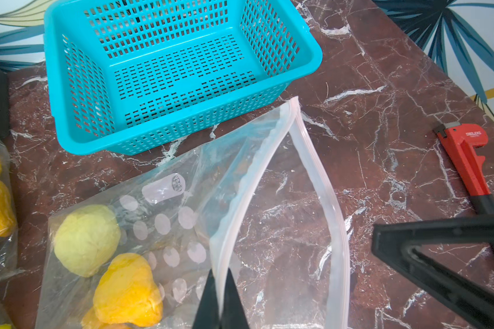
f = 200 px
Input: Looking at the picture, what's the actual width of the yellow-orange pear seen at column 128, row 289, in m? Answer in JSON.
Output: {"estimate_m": 0.074}
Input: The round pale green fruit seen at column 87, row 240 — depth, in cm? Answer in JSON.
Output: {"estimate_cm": 24.5}
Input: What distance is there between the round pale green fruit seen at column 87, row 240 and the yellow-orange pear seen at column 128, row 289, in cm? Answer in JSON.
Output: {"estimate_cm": 7.8}
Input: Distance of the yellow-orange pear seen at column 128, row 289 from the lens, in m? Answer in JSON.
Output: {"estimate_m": 0.230}
